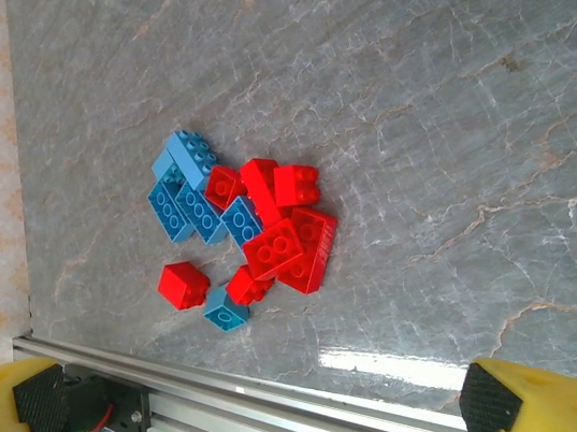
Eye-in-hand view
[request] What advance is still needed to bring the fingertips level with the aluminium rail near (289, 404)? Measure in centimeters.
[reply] 20.1 cm along the approach axis.
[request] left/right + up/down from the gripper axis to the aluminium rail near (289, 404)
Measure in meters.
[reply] The alignment correction needed for the aluminium rail near (289, 404) in the end effector's frame is 0.025 m to the right and 0.249 m down.
